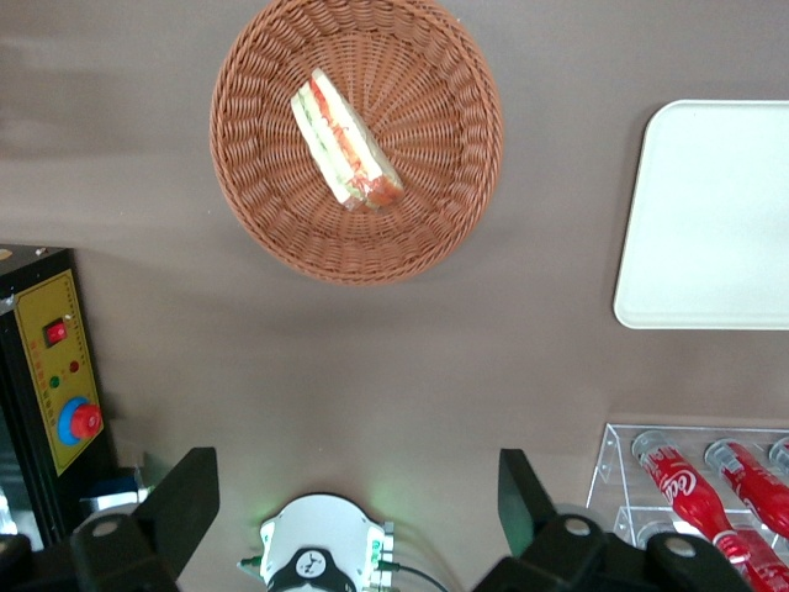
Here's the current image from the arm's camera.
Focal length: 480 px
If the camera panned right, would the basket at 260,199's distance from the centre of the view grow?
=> Yes
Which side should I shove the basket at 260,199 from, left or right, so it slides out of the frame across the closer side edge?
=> Right
